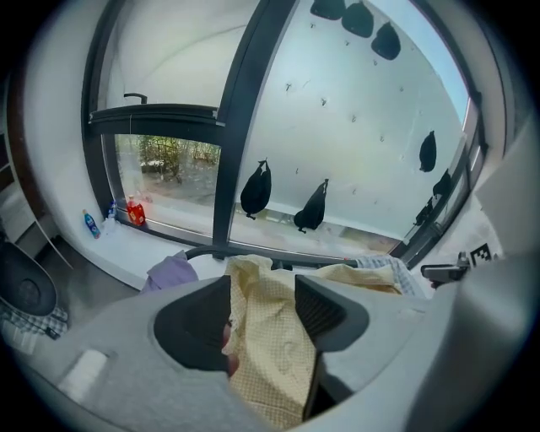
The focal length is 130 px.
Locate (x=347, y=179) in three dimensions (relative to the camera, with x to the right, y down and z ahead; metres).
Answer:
(0.404, -0.172, 0.569)

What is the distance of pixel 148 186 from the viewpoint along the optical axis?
22.37 inches

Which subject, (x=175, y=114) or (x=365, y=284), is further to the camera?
(x=175, y=114)

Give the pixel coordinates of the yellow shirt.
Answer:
(271, 346)

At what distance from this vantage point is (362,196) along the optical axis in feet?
2.048

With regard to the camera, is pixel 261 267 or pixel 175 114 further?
pixel 175 114

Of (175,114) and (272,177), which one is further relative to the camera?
(272,177)

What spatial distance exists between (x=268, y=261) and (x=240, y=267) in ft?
0.198

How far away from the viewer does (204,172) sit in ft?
1.736

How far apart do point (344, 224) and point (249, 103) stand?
809 millimetres

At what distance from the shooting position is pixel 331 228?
94.7 centimetres

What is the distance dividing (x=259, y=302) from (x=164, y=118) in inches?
25.52

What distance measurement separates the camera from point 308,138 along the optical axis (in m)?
0.467

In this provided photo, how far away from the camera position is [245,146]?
40.8 centimetres

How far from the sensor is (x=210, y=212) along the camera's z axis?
0.669 meters

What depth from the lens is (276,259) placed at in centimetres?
30.5

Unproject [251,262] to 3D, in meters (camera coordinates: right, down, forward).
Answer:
(-0.031, 0.099, 0.244)

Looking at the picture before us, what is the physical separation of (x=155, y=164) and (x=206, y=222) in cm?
42.2
